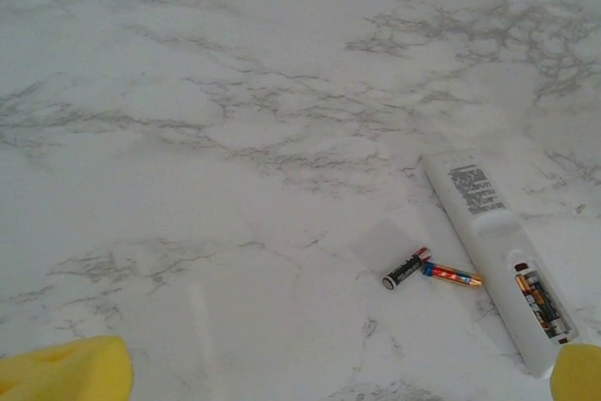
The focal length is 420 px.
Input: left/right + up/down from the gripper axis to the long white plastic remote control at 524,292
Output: right 12.6 cm; down 10.7 cm
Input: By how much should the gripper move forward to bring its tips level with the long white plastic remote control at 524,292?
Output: 16.7 cm
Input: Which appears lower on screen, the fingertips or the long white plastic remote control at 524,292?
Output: the fingertips
